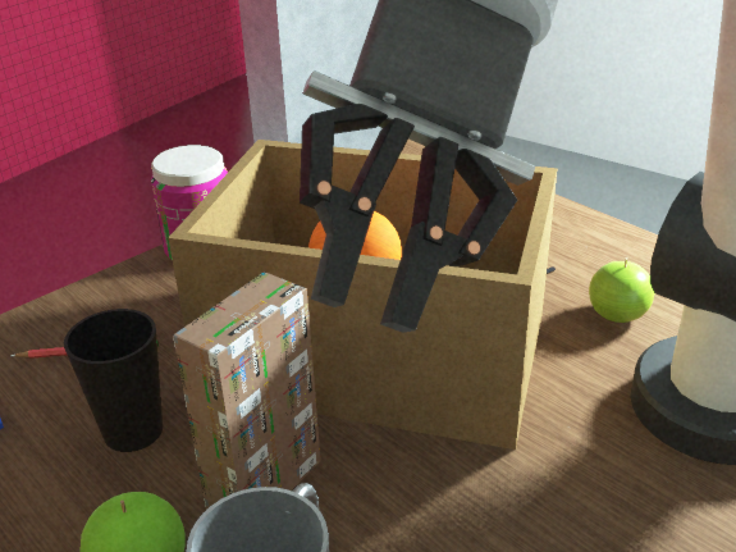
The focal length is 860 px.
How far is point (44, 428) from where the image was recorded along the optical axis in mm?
771

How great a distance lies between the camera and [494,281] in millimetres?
647

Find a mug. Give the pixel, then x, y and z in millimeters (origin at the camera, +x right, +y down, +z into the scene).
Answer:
(261,539), at (-72, 180, 583)

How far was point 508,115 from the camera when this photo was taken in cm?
31.3

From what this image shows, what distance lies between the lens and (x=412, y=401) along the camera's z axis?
0.736 m

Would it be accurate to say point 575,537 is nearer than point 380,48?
No

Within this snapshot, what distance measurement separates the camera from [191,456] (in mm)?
737

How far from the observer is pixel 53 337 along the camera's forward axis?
884 mm

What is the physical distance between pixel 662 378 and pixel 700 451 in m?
0.072

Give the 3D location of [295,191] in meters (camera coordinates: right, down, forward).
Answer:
(-0.075, -0.087, 0.880)

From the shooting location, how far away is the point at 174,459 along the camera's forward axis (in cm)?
73.5

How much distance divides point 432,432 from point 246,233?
0.267 m

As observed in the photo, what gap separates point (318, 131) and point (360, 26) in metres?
2.345

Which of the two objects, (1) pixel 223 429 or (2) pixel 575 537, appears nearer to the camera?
(1) pixel 223 429

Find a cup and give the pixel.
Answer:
(122,381)

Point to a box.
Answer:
[251,389]

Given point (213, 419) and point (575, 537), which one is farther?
point (575, 537)

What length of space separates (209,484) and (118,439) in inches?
4.72

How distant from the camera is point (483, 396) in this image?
0.711 m

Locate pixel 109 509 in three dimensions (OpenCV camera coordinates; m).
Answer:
(-0.183, 0.165, 0.605)
